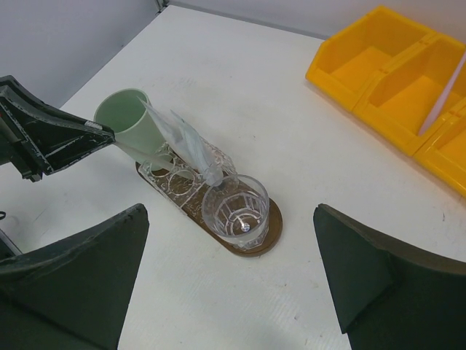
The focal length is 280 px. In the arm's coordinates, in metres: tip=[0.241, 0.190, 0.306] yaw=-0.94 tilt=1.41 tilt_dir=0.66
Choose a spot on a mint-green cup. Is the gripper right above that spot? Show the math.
Mint-green cup: pixel (121, 112)
Spot straight below the gripper: (275, 292)
Offset right in the picture ≈ -0.218 m
Offset up in the picture ≈ 0.259 m
Picture right, in the arm's axes = (cos(yaw), sin(yaw)) = (cos(-0.94), sin(-0.94)) = (0.590, -0.808)
Picture up, in the arm's axes = (-sin(yaw), cos(yaw)) = (0.808, 0.590)
Move = offset right × picture right + offset up × picture up = -0.218 × (0.590, -0.808) + 0.259 × (0.808, 0.590) = (0.081, 0.329) m
New position = tip + move = (0.241, 0.190) + (0.081, 0.329) = (0.322, 0.519) m
Distance to move = √(0.081² + 0.329²) = 0.339 m
Lined up (within 0.02 m)? 0.339 ≥ 0.02, so no
